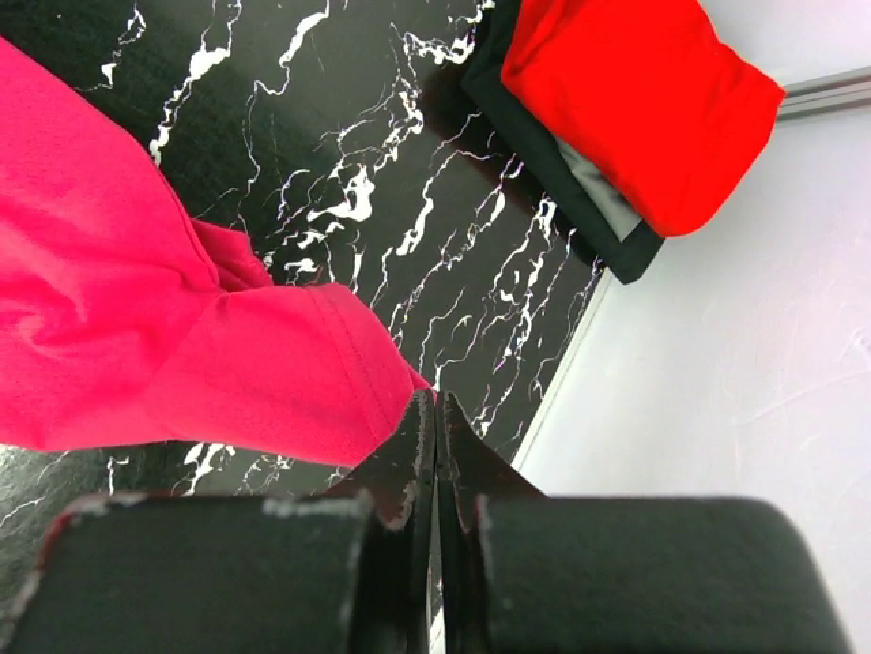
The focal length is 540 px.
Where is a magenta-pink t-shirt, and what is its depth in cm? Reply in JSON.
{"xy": [163, 314], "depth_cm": 26.0}
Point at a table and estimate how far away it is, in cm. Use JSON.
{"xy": [340, 177], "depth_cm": 37.8}
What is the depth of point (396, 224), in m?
0.407
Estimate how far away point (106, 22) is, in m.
0.292
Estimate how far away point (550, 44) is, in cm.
36.4
